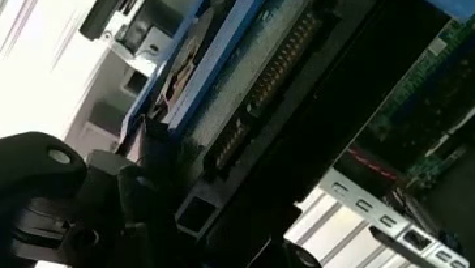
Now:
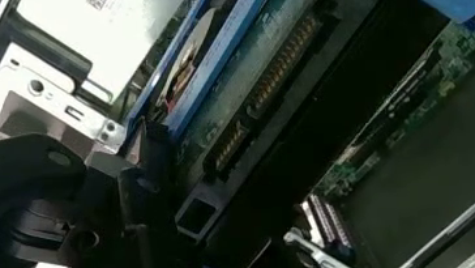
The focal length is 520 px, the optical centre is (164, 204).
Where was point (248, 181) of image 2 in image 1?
moved
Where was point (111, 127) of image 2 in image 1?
hidden
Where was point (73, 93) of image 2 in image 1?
hidden
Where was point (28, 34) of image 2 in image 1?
[168, 19]
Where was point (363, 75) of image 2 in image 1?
on the gripper
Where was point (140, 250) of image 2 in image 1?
on the gripper
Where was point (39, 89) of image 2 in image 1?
hidden
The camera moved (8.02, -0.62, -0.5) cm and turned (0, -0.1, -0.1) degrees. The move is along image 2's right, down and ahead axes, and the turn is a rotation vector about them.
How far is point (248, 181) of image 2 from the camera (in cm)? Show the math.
Same point in image 1: it moved, so can't triangulate
Depth by eye ≈ 12.2 cm
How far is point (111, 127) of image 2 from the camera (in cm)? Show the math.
Same point in image 1: hidden, so can't triangulate
Depth by eye ≈ 31.6 cm
